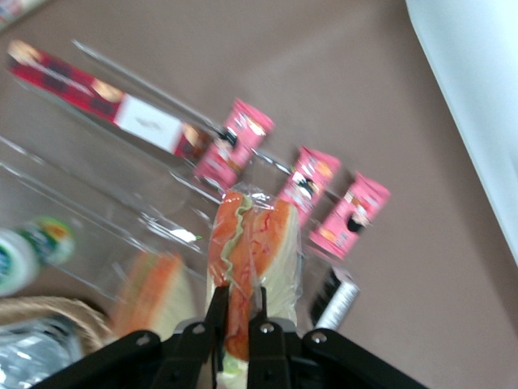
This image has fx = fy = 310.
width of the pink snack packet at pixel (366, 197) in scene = 5.0 cm.
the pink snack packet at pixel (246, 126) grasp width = 5.1 cm.
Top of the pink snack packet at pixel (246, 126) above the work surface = 6.9 cm.
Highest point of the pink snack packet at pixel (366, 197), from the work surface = 6.9 cm.
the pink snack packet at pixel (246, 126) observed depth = 42.4 cm.
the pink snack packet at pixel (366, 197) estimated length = 12.2 cm.
